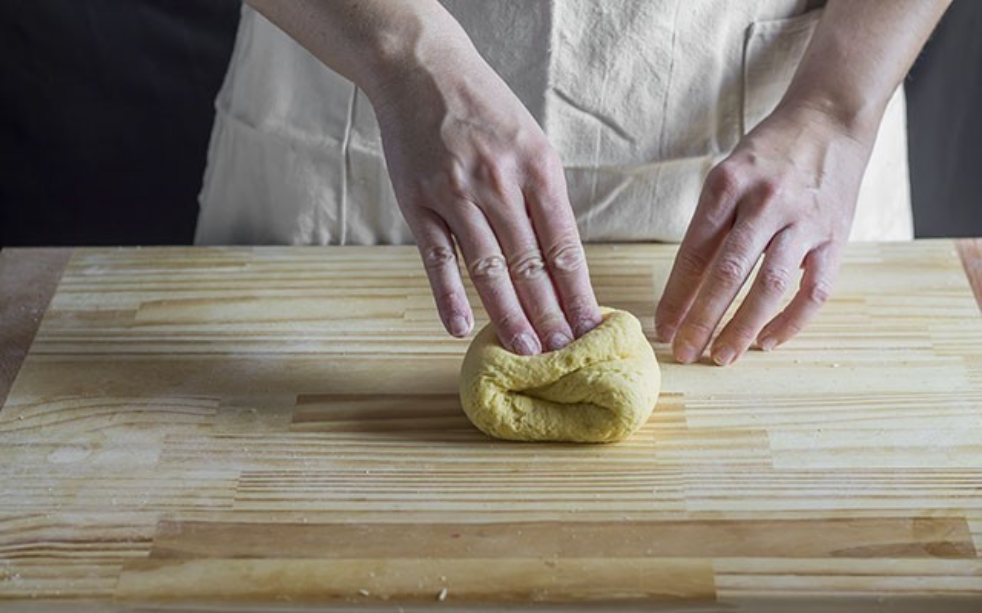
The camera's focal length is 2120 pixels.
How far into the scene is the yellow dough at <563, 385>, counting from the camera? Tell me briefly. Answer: Close to 1.27 metres.
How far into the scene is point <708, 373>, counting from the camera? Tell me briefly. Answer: Close to 1.33 metres.
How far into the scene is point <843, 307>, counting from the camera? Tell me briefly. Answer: Close to 1.38 metres.
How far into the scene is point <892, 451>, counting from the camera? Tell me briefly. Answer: Close to 1.25 metres.
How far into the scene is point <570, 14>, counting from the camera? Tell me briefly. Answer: Close to 1.38 metres.
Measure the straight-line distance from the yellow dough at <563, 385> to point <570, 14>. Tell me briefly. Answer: Close to 0.26 metres.
